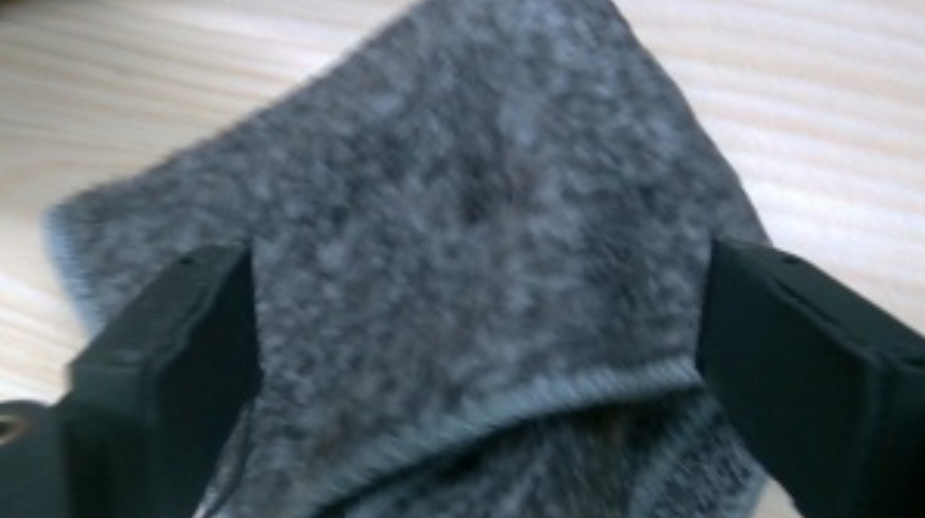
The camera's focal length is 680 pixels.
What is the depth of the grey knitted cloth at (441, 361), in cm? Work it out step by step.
Actual span ≈ 11.7 cm
Edges: (245, 462), (745, 205)
Span in pixels = √((745 − 245)² + (462 − 205)²) = 562 px
Depth = focal length × actual span ÷ span in pixels = 680 × 11.7 ÷ 562 = 14.2 cm
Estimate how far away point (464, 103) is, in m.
0.150
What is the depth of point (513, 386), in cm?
9.9
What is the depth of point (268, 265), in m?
0.164
